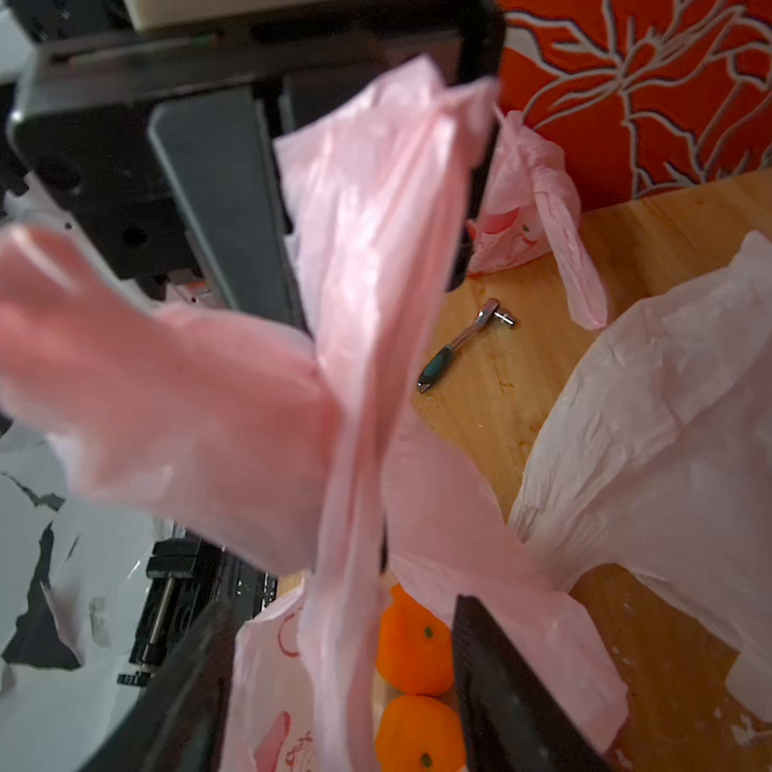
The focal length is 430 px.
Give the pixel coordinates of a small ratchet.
438,366
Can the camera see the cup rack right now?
No
